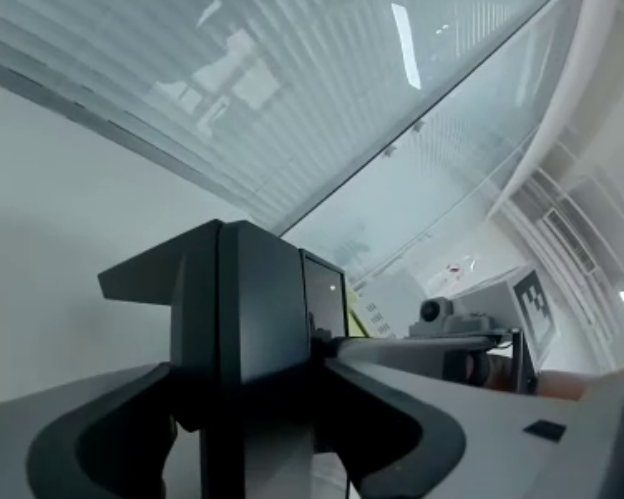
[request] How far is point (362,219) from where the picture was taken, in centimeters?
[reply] 88.8 centimeters
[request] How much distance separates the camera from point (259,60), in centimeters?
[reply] 28.8 centimeters
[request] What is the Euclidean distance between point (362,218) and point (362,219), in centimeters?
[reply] 1.5 centimeters
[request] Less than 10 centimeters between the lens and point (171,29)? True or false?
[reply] false
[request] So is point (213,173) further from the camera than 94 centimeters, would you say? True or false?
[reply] false
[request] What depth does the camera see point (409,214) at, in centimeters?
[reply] 111.8 centimeters
